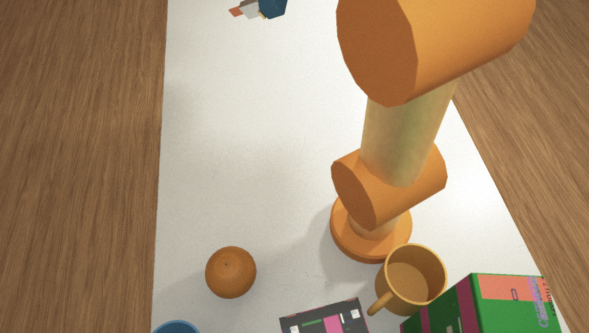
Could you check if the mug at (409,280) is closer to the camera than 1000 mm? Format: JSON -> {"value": true}
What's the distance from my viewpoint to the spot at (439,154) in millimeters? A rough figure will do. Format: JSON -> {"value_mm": 441}
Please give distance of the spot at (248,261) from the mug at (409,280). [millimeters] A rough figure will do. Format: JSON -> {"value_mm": 251}
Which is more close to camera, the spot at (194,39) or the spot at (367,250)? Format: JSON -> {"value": "spot at (367,250)"}
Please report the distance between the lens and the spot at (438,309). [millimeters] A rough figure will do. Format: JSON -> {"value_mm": 374}
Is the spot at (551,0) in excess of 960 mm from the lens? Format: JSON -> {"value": true}
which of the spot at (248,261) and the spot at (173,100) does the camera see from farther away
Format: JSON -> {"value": "spot at (173,100)"}
